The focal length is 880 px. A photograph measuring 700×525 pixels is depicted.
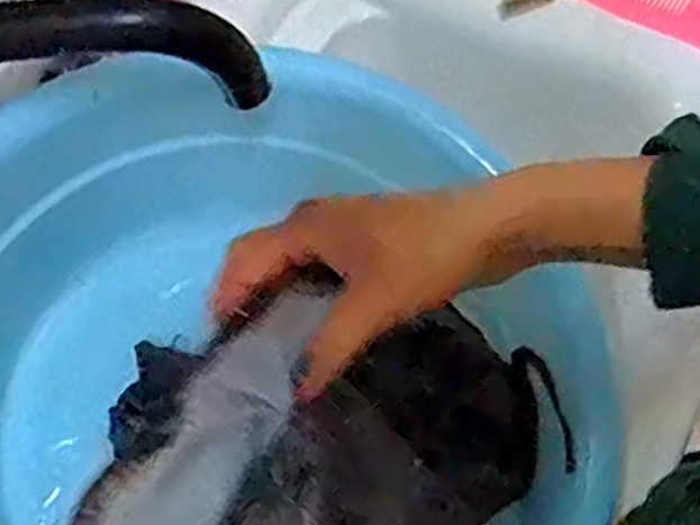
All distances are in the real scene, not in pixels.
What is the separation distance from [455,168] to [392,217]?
0.163 metres

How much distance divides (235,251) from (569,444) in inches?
8.63

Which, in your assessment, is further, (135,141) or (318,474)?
(135,141)

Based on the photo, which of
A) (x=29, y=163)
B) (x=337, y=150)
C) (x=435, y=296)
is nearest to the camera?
(x=435, y=296)

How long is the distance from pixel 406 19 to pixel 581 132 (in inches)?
6.05

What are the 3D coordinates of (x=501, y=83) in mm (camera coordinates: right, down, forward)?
(114, -133, 641)

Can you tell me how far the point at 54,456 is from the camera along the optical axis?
52.9 centimetres

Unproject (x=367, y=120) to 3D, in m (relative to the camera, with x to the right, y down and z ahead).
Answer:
(0.011, -0.081, 0.499)

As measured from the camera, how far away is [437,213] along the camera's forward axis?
0.358 m

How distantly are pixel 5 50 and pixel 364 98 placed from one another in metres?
0.199

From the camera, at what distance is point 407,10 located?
2.074 feet

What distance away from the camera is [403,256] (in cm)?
35.6

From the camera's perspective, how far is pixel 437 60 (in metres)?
0.648

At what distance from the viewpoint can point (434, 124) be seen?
496 mm

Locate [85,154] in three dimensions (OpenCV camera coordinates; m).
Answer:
(-0.137, -0.057, 0.477)

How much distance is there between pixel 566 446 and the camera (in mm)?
478

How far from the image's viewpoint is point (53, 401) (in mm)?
536

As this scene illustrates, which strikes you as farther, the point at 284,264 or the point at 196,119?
the point at 196,119

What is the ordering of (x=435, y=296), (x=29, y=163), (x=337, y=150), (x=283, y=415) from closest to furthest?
(x=283, y=415)
(x=435, y=296)
(x=29, y=163)
(x=337, y=150)

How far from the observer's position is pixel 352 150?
518 mm

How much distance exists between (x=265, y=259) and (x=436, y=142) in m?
0.177

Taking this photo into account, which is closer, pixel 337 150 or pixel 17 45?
pixel 17 45

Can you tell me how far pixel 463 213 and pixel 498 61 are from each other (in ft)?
1.018
